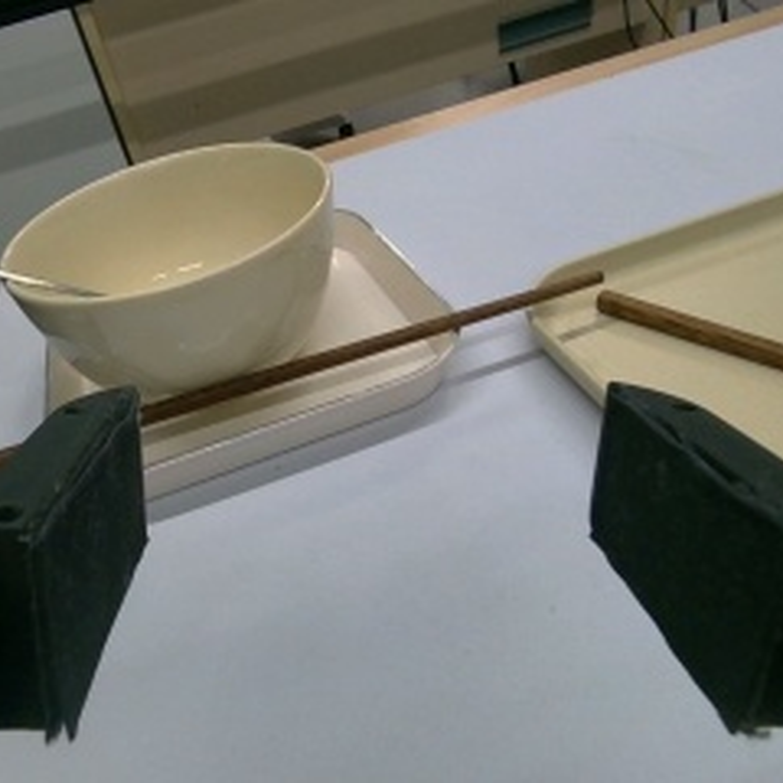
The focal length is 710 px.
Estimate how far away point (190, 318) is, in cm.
21.4
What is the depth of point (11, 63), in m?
1.231
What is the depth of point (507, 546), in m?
0.191
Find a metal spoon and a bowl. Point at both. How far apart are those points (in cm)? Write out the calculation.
Metal spoon: pixel (34, 285), depth ≈ 23.8 cm
Bowl: pixel (194, 236), depth ≈ 30.2 cm
Gap across the image ≈ 5.4 cm
Depth gap = 30.2 − 23.8 = 6.4 cm
Distance = √(gap across the image² + depth gap²) = √(5.4² + 6.4²) = 8.4 cm
